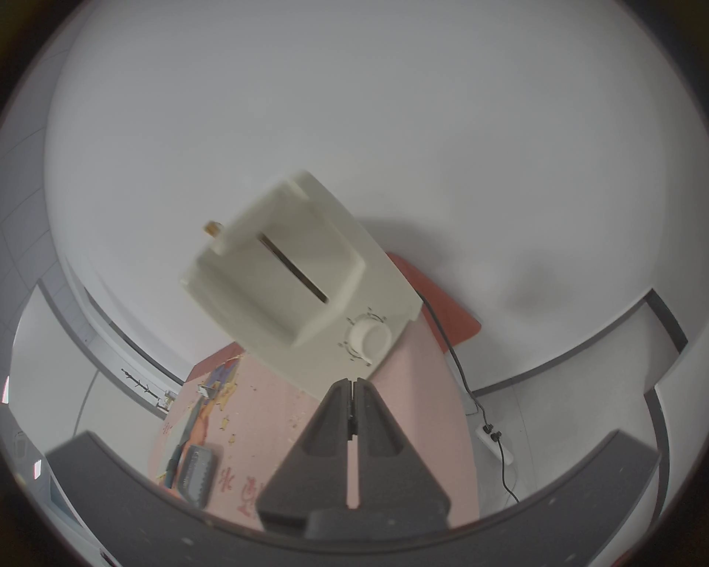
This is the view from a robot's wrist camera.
Of the point at (427, 121) and the point at (325, 244), the one sitting further away is the point at (427, 121).
Of the point at (503, 358) and the point at (275, 208), the one sitting further away is the point at (503, 358).
Of the point at (405, 157) and the point at (239, 276), the one sitting further away is the point at (405, 157).
Seen from the camera, the point at (448, 134) lies at a depth of 18.7 cm.
